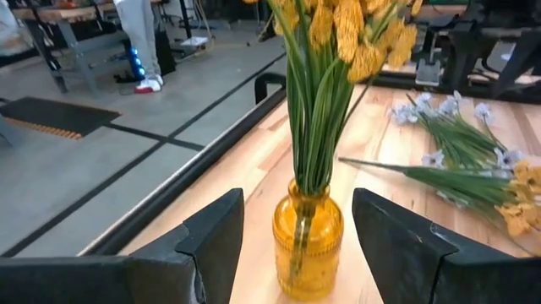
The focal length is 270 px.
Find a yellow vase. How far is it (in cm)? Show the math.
Location: (307, 219)
Endpoints: (274, 237), (339, 247)
Apparent size = sqrt((339 - 274)^2 + (247 - 237)^2) = 66 px
Physical size: about 5.7 cm
Distance from the camera = focal length * physical size / apparent size = 270 * 5.7 / 66 = 23.3 cm
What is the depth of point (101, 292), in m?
0.04
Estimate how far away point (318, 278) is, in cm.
24.9
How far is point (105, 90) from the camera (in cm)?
313.3
